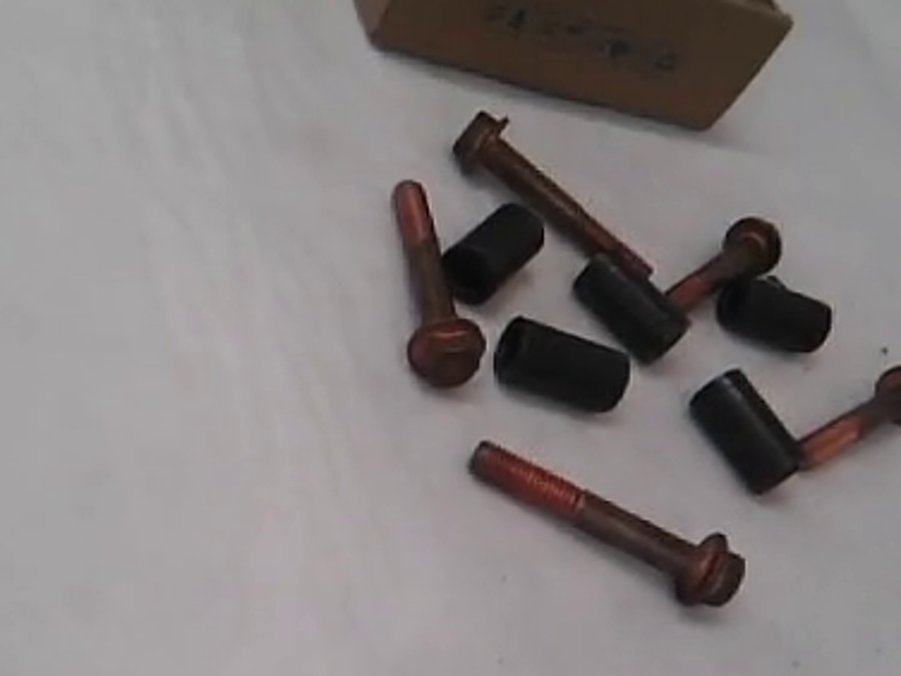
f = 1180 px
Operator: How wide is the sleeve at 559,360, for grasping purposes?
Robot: Approximately 1.9 centimetres.
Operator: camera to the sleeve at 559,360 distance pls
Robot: Approximately 31.8 centimetres.
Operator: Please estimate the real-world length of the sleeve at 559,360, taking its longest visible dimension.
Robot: Approximately 3.7 centimetres.
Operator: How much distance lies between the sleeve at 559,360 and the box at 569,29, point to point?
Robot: Approximately 14.0 centimetres.
